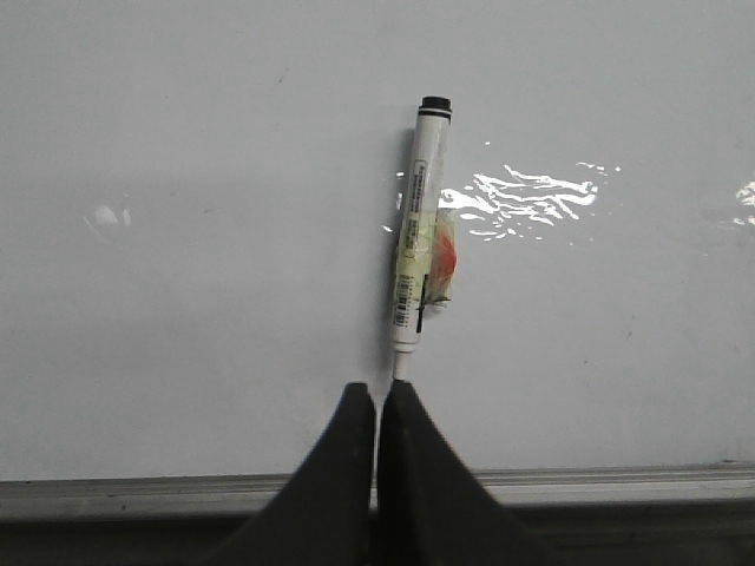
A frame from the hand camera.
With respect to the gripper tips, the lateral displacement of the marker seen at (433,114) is 26 mm to the right.
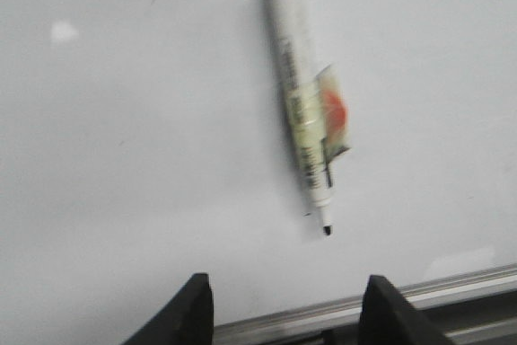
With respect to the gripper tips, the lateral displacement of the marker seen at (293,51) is 5 mm to the right.
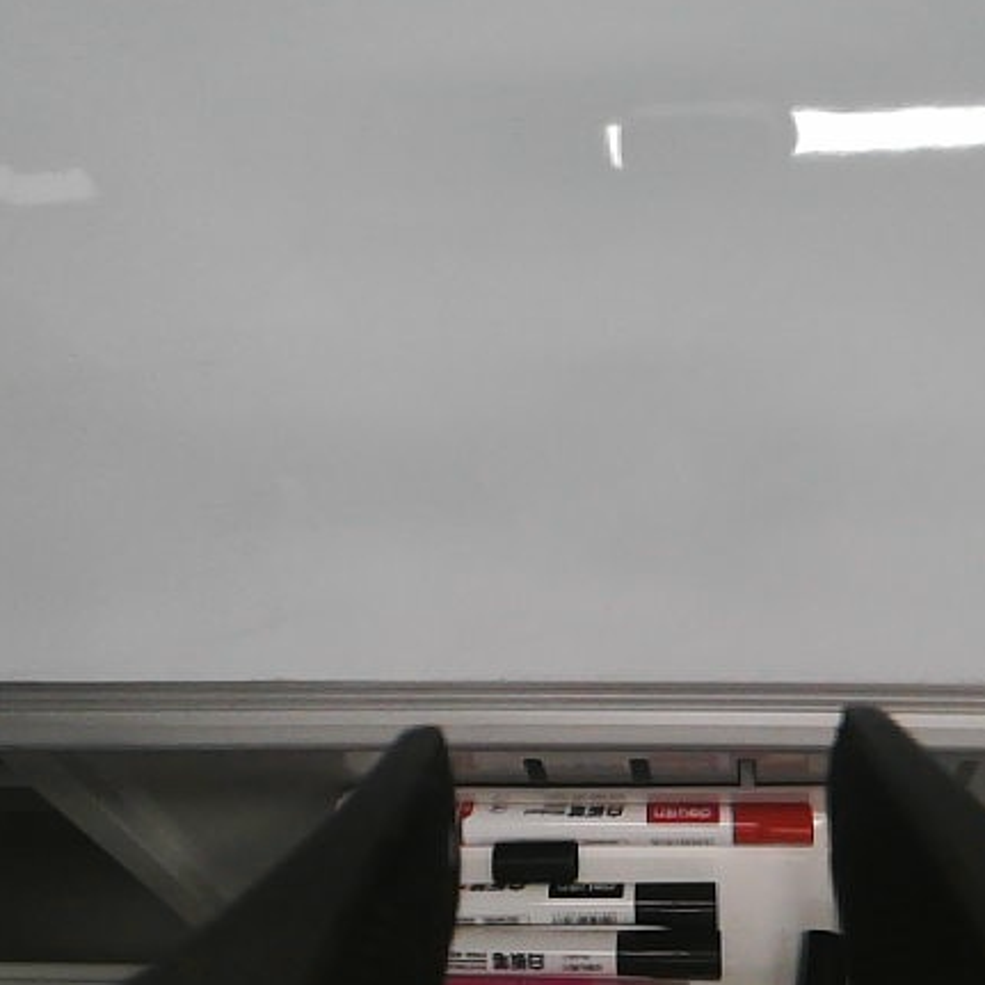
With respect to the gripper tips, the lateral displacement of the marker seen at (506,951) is 48 mm to the left.
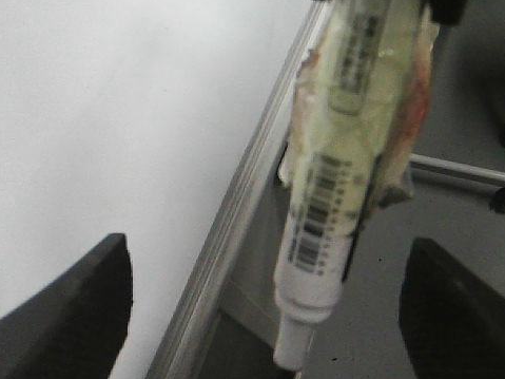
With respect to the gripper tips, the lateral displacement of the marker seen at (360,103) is 16 mm to the right.
